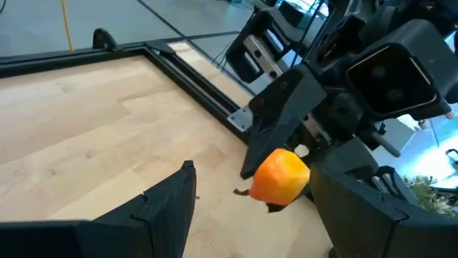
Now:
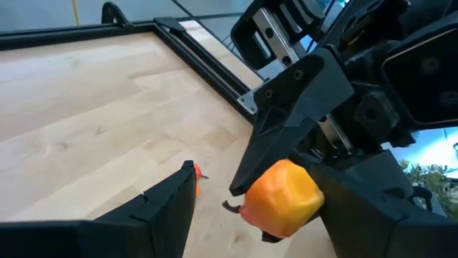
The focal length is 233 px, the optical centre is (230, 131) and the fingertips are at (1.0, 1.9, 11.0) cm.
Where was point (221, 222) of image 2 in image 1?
[213, 243]
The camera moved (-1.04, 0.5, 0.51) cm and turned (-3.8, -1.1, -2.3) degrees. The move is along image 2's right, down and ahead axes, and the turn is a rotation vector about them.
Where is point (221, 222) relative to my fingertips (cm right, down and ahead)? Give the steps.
Same point in image 1: (213, 243)
Lens distortion: small
Corrected for the turn = (213, 243) rotated by (3.8, 1.1, 2.3) degrees = (214, 224)
Disparity in x = 214 - 221 = -7 px, too small to triangulate
Depth by eye ~ 34.6 cm
Right of the camera = (x - centre x) * depth / focal length = (221 - 230) * 34.6 / 233 = -1.3 cm
Down from the camera = (y - centre y) * depth / focal length = (222 - 131) * 34.6 / 233 = 13.5 cm
From the fingertips = (right, down, depth) - fingertips = (-1.3, 13.5, 34.6) - (1.0, 1.9, 11.0) = (-2.3, 11.6, 23.6) cm
Is that point where the fingertips would close? no
